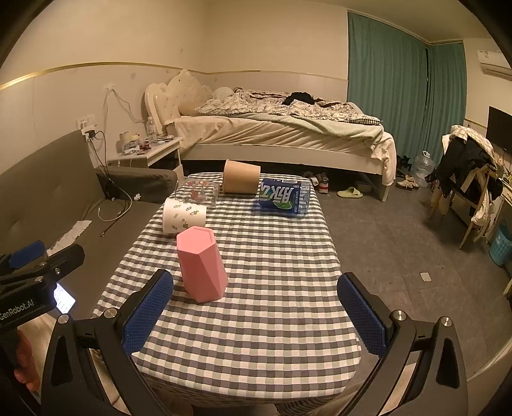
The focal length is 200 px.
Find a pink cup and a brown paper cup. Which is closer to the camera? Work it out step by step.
Pink cup: pixel (203, 272), depth: about 22.6 cm
Brown paper cup: pixel (240, 178), depth: about 46.7 cm
Compare the depths: 22.6 < 46.7
Closer: pink cup
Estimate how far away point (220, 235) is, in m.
0.379
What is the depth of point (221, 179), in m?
0.585
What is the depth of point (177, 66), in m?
1.577
